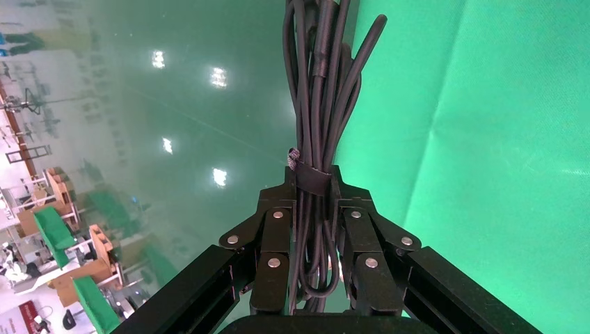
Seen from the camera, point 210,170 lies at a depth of 648 millimetres.
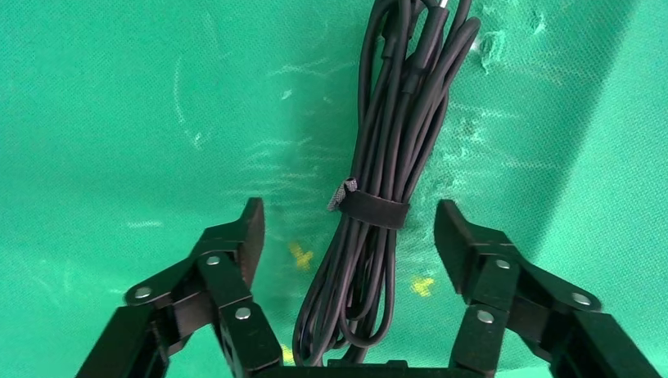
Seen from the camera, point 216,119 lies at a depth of 169 millimetres.
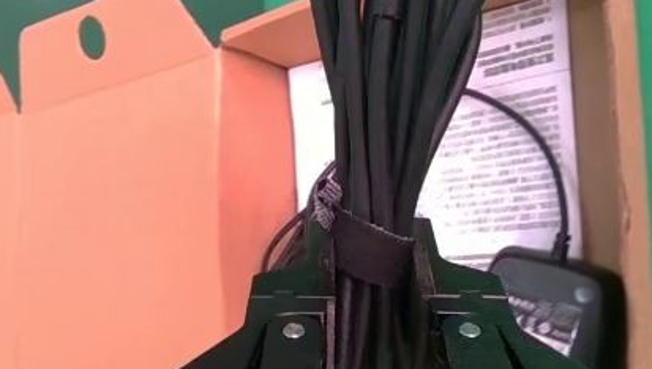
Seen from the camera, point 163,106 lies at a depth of 367 millimetres.
